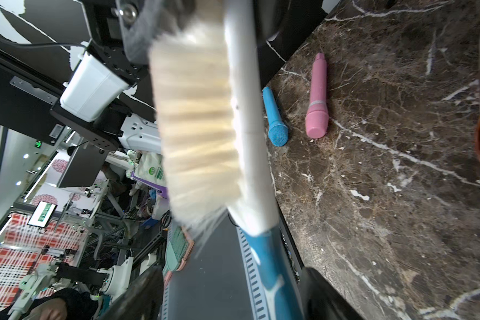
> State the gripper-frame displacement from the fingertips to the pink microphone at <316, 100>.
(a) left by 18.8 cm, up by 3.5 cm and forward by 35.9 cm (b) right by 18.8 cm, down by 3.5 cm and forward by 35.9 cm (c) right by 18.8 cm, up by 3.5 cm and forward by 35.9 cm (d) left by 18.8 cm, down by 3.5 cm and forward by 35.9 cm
c
